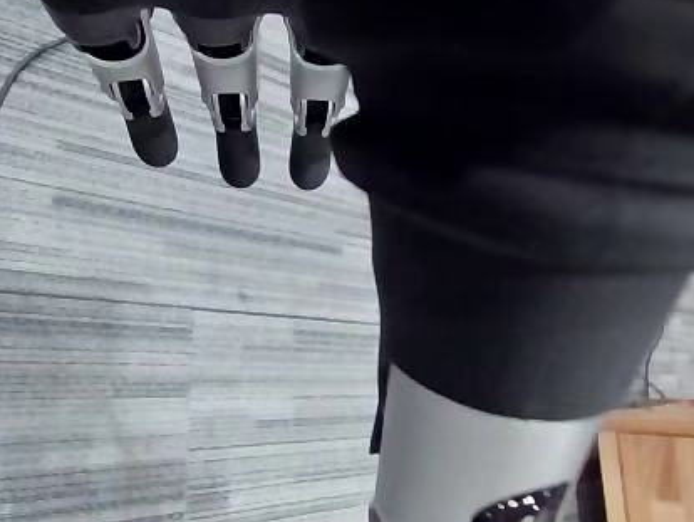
the point at column 201, row 484 camera distance: 67 centimeters
the point at column 12, row 167 camera distance: 59 centimeters
the point at column 337, row 316 camera distance: 85 centimeters
the point at column 450, row 334 camera distance: 6 centimeters
